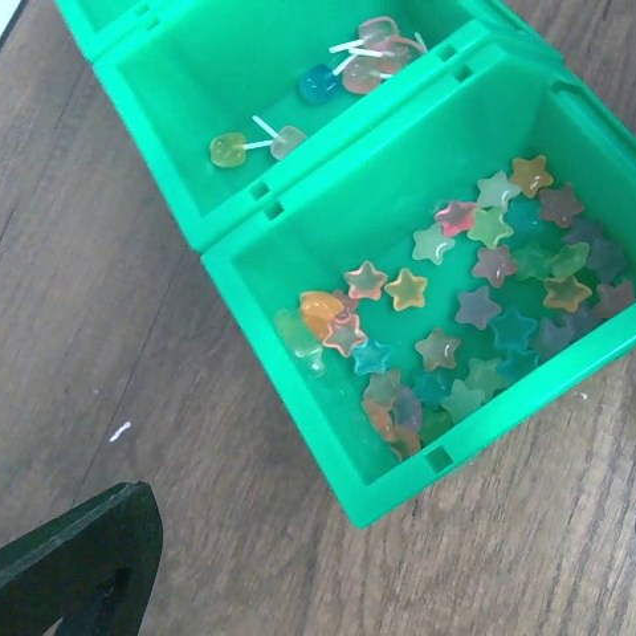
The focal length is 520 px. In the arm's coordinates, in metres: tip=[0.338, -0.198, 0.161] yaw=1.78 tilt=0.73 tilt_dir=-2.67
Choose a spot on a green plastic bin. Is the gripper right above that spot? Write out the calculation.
Green plastic bin: pixel (504, 102)
Spot straight below the gripper: (473, 484)
Offset right in the image ≈ 0.025 m
Offset up in the image ≈ 0.155 m
Image right, in the arm's axes = (cos(yaw), sin(yaw)) = (cos(1.78), sin(1.78)) = (-0.208, 0.978)
Image up, in the arm's axes = (-sin(yaw), cos(yaw)) = (-0.978, -0.208)
Move = offset right × image right + offset up × image up = 0.025 × (-0.208, 0.978) + 0.155 × (-0.978, -0.208) = (-0.157, -0.008) m
New position = tip + move = (0.338, -0.198) + (-0.157, -0.008) = (0.181, -0.206) m
Length of the move = √((-0.157)² + (-0.008)²) = 0.157 m
Lined up (within 0.02 m)? 0.157 ≥ 0.02, so no
